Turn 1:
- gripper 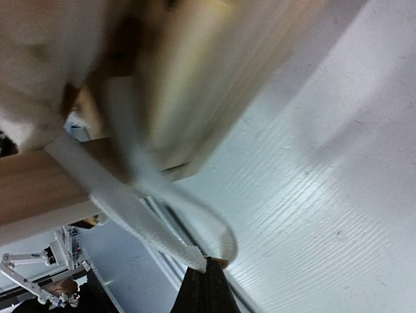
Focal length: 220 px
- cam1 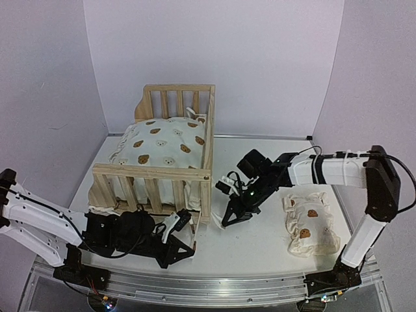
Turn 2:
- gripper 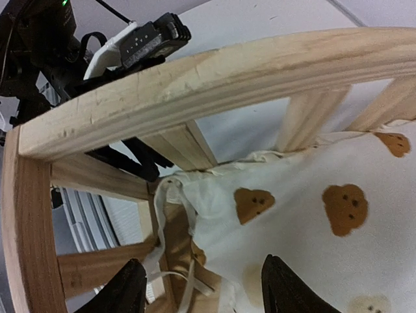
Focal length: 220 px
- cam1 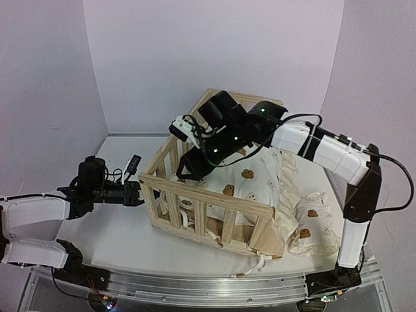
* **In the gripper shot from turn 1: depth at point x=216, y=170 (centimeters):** 21.4
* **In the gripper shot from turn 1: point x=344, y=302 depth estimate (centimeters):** 14.4
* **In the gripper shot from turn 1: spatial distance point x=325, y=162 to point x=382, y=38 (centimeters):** 9.8
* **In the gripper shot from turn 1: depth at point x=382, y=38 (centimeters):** 9.9
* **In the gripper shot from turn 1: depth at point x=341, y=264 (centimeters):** 14.5
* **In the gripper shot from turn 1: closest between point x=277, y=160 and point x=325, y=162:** point x=325, y=162
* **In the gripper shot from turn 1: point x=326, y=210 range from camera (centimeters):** 15.0
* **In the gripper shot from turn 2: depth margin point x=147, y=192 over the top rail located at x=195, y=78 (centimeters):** 16.7
